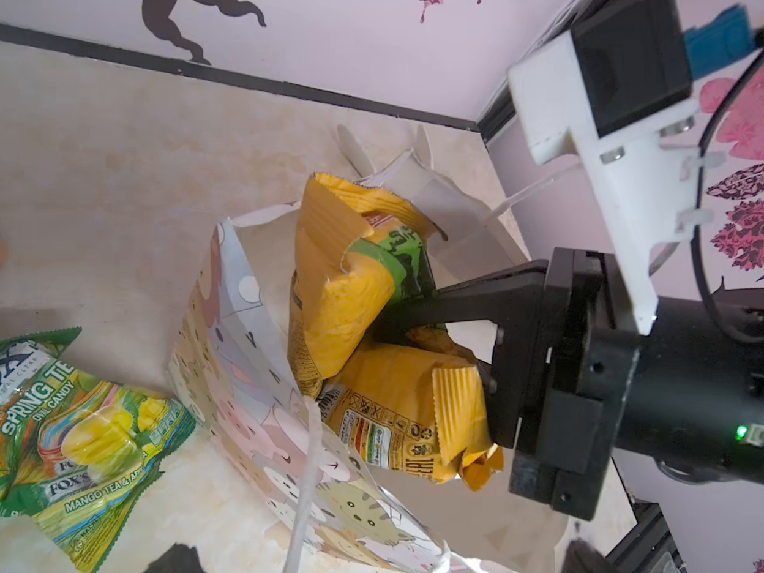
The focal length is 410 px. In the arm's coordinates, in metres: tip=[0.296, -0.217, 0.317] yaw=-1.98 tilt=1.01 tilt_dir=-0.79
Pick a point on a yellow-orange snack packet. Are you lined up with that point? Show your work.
Yellow-orange snack packet: pixel (335, 302)
Going straight down, the gripper lands at: (181, 551)
Gap right in the picture ≈ -0.002 m
Gap up in the picture ≈ 0.075 m
Picture right, in the arm's axes = (cos(yaw), sin(yaw)) = (cos(-1.98), sin(-1.98)) = (-0.398, -0.917)
Picture up, in the arm's axes = (-sin(yaw), cos(yaw)) = (0.917, -0.398)
Move = gap right × picture right + gap up × picture up = -0.002 × (-0.398, -0.917) + 0.075 × (0.917, -0.398) = (0.070, -0.028) m
Goal = tip + move = (0.296, -0.217) + (0.070, -0.028) = (0.366, -0.245) m
Length of the move = √(0.070² + (-0.028)²) = 0.075 m
Lined up (within 0.02 m)? 0.075 ≥ 0.02, so no
